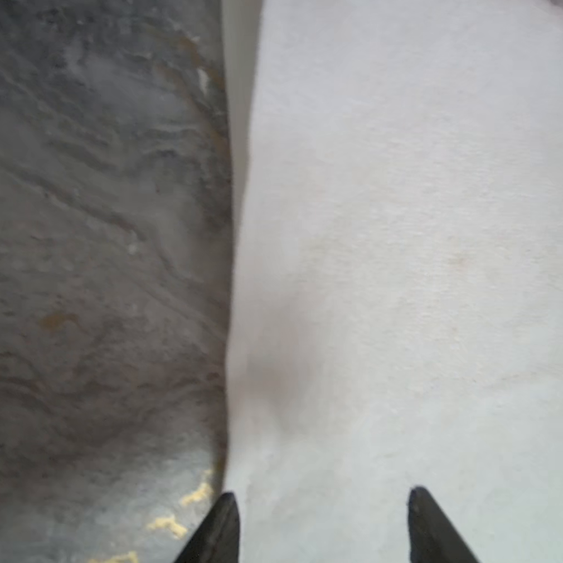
When adding a border on one side to centre the white towel at pixel column 499, row 181, which side gets the border, left or right?

right

Is the right half of the image free of the part of the white towel at pixel column 499, row 181?

no

